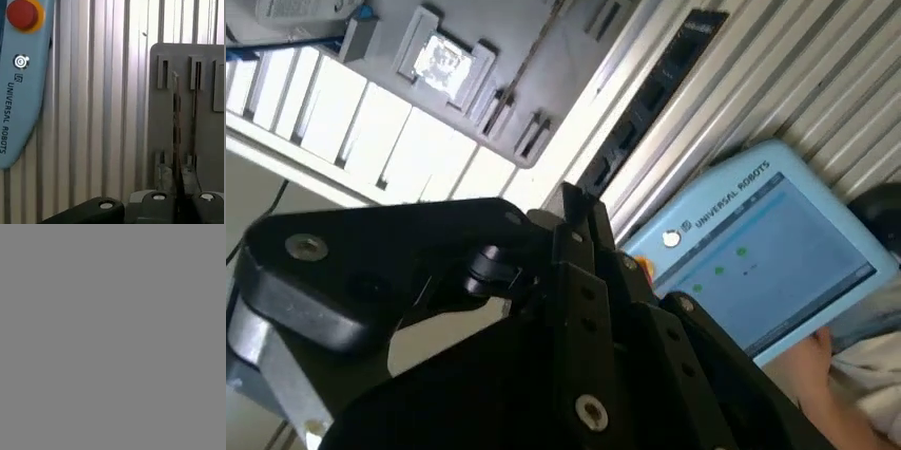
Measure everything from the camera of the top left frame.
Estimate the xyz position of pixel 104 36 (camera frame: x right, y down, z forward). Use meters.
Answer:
(-0.008, -0.087, 0.372)

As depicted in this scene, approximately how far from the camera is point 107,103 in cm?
38.6

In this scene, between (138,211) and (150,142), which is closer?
(138,211)

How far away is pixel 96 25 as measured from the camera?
0.370 m

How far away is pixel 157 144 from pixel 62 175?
0.395 ft

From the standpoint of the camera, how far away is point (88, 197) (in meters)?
0.409

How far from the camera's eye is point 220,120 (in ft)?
1.198

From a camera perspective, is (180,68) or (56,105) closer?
(180,68)

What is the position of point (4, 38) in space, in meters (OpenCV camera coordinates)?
(-0.112, -0.077, 0.351)

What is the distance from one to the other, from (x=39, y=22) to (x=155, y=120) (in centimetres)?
16.6

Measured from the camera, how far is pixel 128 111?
384 mm

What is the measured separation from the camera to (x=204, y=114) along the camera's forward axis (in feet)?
1.200

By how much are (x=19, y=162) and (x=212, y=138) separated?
0.761 feet

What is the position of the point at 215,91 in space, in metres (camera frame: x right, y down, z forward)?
(0.115, -0.023, 0.350)

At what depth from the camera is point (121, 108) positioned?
0.385m

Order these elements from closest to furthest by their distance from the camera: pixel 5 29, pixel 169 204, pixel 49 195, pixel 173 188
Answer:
pixel 169 204 → pixel 173 188 → pixel 5 29 → pixel 49 195

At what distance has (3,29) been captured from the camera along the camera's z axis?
0.352 meters

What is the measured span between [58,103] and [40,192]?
11.3 cm

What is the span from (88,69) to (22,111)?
8.5cm

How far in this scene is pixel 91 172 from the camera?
1.323 ft

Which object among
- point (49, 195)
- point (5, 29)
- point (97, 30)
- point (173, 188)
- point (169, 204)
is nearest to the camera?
point (169, 204)

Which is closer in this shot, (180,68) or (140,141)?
(180,68)

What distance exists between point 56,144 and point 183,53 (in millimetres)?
186
